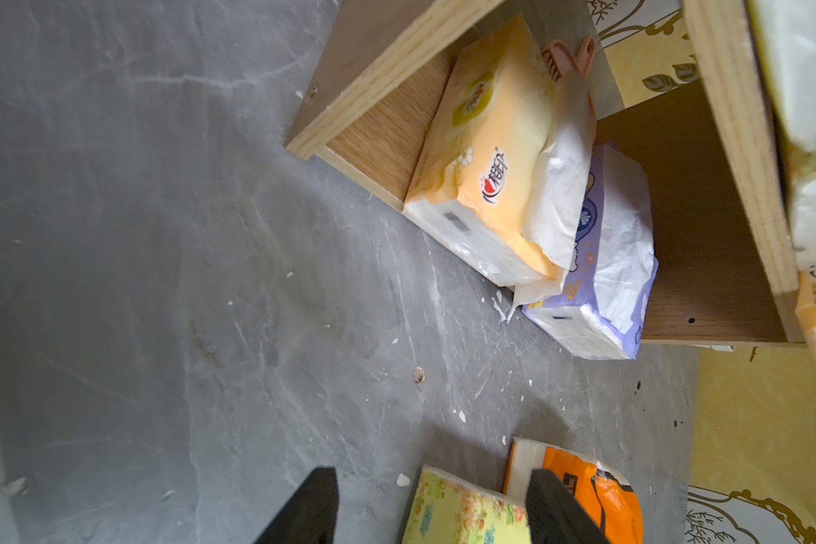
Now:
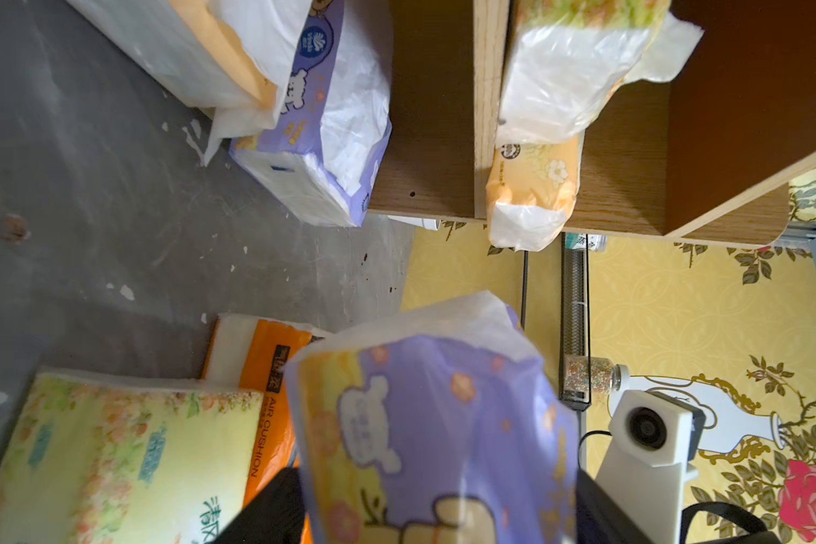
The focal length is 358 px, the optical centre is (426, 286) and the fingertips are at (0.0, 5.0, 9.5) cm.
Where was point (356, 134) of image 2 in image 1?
[625, 282]
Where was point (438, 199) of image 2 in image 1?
[728, 324]
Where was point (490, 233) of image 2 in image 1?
out of view
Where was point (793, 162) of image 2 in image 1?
out of view
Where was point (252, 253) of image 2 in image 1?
[535, 385]
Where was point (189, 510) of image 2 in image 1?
out of view
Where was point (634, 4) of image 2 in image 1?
out of view
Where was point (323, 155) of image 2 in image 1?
[598, 305]
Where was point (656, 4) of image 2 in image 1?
out of view
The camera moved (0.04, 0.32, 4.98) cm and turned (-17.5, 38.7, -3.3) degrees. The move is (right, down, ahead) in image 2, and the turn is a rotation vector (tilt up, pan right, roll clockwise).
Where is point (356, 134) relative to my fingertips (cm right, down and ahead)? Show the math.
In image 1: (625, 282)
Lens distortion: small, but non-square pixels can throw off triangulation
Depth ~ 19.9 cm
Right of the camera ~ -3.9 cm
Down from the camera ~ -7.9 cm
Offset = (right, down, depth) - fingertips = (-3.9, -7.9, 19.9) - (0.0, 5.0, 9.5) = (-3.9, -12.9, 10.4) cm
If I closed now, would that point be between the fingertips? no
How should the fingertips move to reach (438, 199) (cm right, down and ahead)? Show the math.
In image 1: (728, 324)
Lens distortion: small, but non-square pixels can throw off triangulation
Depth ~ 31.3 cm
Right of the camera ~ 1.0 cm
Down from the camera ~ -7.1 cm
Offset = (right, down, depth) - fingertips = (1.0, -7.1, 31.3) - (0.0, 5.0, 9.5) = (1.0, -12.1, 21.8) cm
If I closed now, would that point be between the fingertips? no
